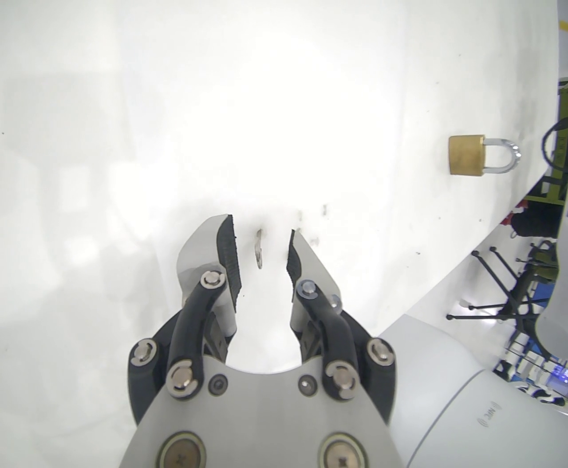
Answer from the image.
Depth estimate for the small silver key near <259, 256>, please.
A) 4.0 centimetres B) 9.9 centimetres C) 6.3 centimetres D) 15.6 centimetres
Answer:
D)
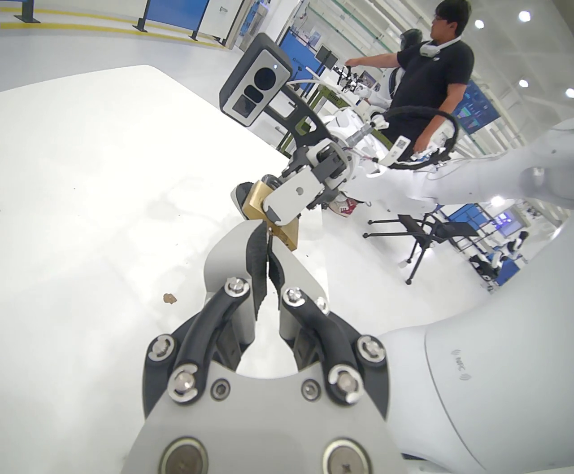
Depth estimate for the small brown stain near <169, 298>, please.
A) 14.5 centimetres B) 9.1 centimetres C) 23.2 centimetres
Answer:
C)
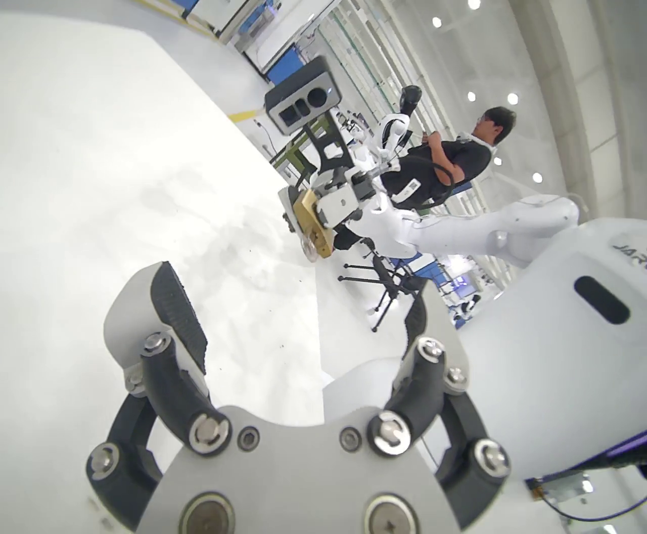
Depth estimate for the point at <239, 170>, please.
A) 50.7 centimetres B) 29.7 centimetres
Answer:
A)
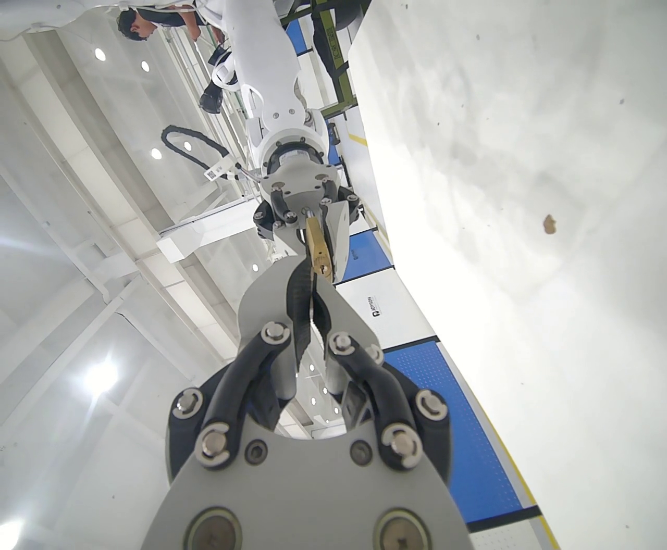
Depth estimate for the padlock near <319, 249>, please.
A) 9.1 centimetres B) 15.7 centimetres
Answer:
B)
